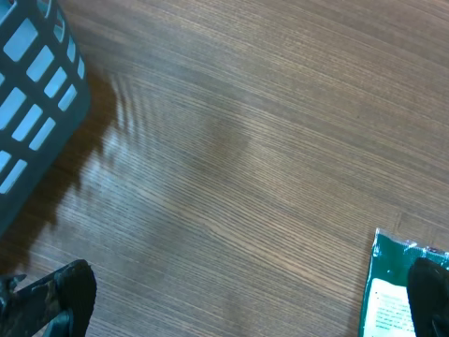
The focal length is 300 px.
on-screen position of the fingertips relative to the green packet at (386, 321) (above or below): above
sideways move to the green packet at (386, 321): right 0.115 m
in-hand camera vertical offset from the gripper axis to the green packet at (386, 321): down 0.157 m
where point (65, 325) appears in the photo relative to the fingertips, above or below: below
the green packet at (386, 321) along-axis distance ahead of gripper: 0.103 m
